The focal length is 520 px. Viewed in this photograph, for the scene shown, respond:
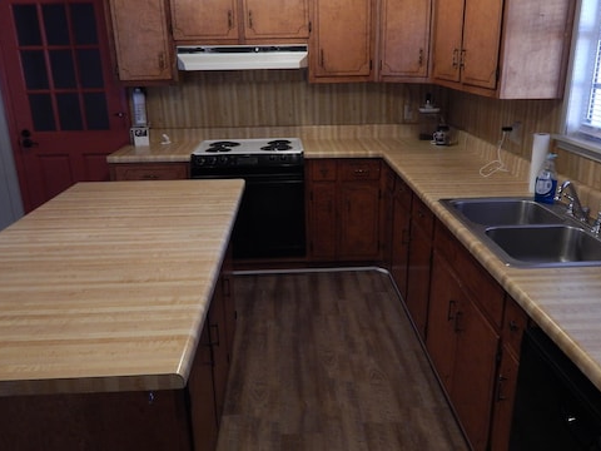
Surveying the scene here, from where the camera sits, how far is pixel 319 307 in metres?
3.35

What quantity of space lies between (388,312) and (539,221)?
1248 mm

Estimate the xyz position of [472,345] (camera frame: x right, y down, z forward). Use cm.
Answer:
(63, 44, 190)

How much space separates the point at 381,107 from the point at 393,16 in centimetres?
77

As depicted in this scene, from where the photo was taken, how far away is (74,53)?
389 cm

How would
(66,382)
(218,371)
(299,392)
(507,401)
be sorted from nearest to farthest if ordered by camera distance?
(66,382)
(507,401)
(218,371)
(299,392)

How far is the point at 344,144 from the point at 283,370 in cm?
183

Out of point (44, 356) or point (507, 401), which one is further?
point (507, 401)

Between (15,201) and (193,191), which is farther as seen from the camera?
(15,201)

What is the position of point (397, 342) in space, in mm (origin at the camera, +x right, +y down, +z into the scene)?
(542, 654, 2901)

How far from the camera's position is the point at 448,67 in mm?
3138

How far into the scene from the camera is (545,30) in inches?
90.9

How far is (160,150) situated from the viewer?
3734 millimetres

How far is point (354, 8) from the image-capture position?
3557 mm

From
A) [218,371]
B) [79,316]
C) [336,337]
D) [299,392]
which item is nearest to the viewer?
[79,316]

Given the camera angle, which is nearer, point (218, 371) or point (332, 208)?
point (218, 371)

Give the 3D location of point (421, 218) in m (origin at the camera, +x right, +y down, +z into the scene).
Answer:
(0.62, -0.03, 2.66)

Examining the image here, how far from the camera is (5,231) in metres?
1.95

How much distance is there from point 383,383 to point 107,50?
3.09 meters

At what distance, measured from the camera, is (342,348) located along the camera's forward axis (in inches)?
113

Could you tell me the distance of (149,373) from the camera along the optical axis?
106 cm

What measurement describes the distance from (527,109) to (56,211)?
2334 mm

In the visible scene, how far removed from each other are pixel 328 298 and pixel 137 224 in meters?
1.75
